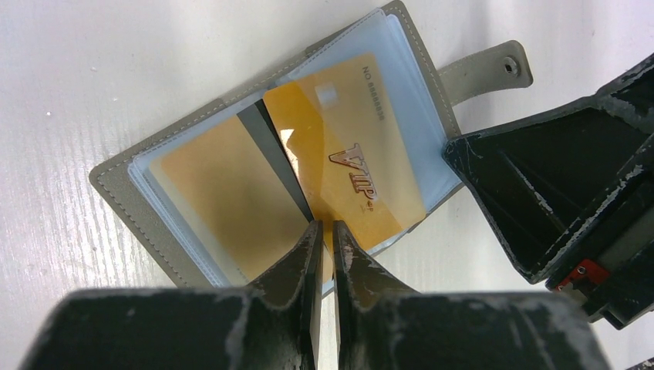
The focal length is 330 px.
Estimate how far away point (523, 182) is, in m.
0.133
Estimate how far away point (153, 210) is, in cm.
12.9
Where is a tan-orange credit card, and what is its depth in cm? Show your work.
Location: (330, 111)
Edge pixels: (317, 73), (381, 241)
Apparent span = √((381 - 317)² + (241 - 73)²) = 180 px
Actual span ≈ 8.4 cm
Distance = focal length · actual span / apparent span = 330 · 8.4 / 180 = 15.4 cm
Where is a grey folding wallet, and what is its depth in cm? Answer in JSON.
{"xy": [493, 69], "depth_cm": 15.3}
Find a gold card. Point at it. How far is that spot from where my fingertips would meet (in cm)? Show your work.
Where the fingertips would meet: pixel (327, 227), depth ≈ 14.9 cm
Gold card: pixel (217, 177), depth ≈ 13.5 cm
Ahead = object depth - fingertip depth = 13.5 - 14.9 = -1.4 cm
Right of the fingertips ≈ -4.5 cm
Down from the fingertips ≈ -2.2 cm
Straight-line distance = √(ahead² + right² + down²) = √((-1.4)² + (-4.5)² + (-2.2)²) = 5.2 cm
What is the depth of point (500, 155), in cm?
14.2
